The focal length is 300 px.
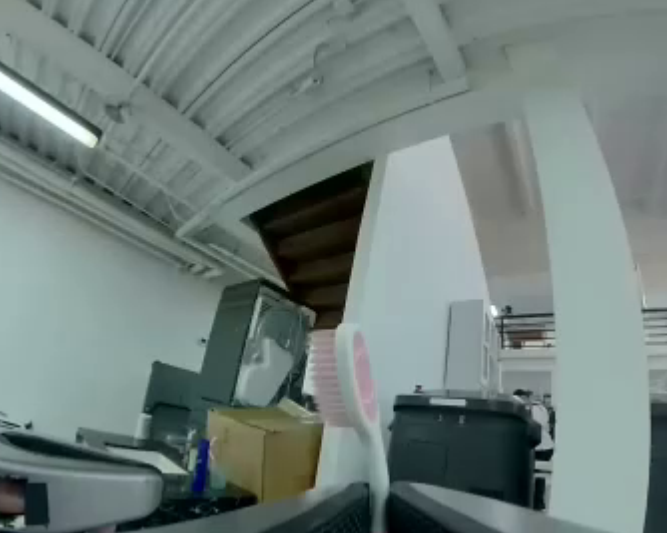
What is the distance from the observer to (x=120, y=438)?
50.48 inches

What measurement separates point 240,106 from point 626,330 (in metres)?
2.304

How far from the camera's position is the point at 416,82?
154.0 cm

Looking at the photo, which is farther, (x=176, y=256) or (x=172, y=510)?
(x=176, y=256)

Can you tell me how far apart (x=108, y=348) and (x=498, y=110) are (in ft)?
12.020

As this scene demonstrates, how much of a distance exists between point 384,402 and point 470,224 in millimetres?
2502

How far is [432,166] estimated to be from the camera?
238.6 cm

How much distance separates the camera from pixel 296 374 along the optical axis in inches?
81.29

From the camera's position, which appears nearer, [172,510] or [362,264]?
[172,510]

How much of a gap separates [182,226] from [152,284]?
32.76 inches

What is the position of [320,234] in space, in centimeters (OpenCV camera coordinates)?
(-11.0, -27.2, 261.0)

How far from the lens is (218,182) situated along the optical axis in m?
2.675

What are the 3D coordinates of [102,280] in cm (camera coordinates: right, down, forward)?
(-236.1, 4.2, 280.2)

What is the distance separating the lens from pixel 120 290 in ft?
9.580

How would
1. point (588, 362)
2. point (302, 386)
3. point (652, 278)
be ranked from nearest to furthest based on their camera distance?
point (588, 362)
point (302, 386)
point (652, 278)

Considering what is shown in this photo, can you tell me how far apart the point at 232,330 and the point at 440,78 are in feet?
6.304

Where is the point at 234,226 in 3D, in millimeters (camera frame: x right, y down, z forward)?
(-904, -379, 2807)

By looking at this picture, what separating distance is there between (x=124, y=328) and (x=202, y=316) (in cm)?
93.0

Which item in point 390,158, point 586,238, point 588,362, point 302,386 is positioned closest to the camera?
point 588,362

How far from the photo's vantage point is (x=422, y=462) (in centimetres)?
87.5

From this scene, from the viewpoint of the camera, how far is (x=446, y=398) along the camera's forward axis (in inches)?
35.24

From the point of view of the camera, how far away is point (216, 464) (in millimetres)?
972

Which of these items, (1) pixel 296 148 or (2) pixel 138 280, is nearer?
(1) pixel 296 148
